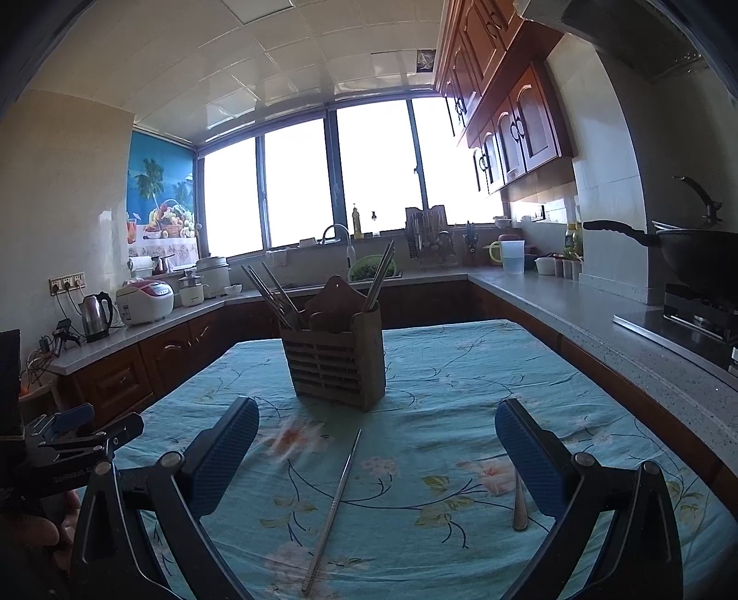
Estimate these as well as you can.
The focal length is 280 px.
Out of the surface at column 200, row 114 and the surface at column 425, row 474, closest to the camera is the surface at column 425, row 474.
Out of the surface at column 193, row 351 and the surface at column 419, row 345, closest to the camera is the surface at column 419, row 345.
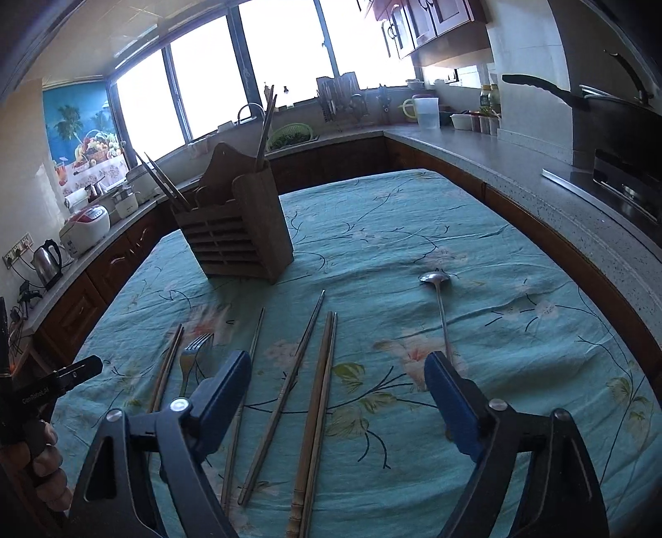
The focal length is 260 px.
Out of the surface at column 485, row 366 and the surface at column 250, row 270, closest to the camera is the surface at column 485, row 366.
Out of the surface at column 298, row 238 and the surface at column 517, row 288, closest to the camera is the surface at column 517, row 288.
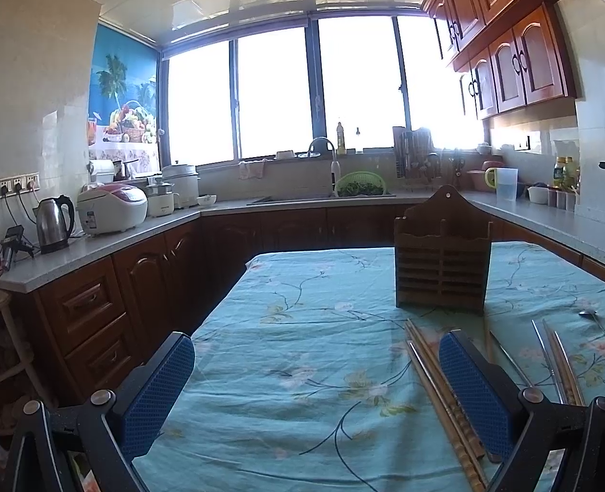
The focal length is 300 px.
Out of the surface at column 145, row 349 and the surface at column 279, row 37, closest to the camera is the surface at column 145, row 349.
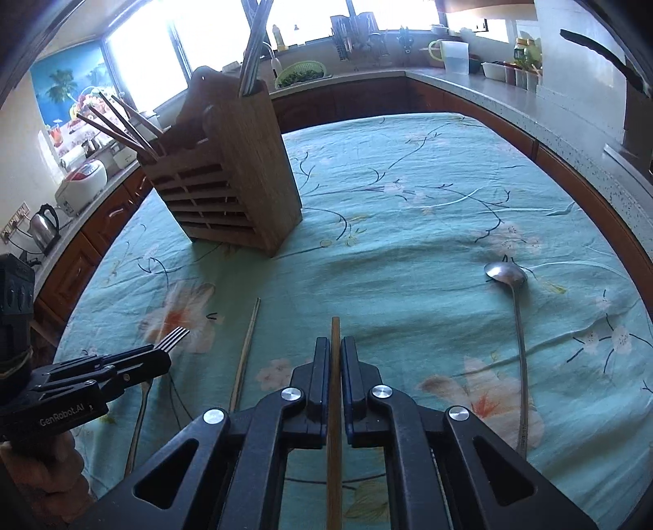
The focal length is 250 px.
Out of the surface at column 520, row 284 and the surface at column 435, row 102, closest to the camera is the surface at column 520, row 284.
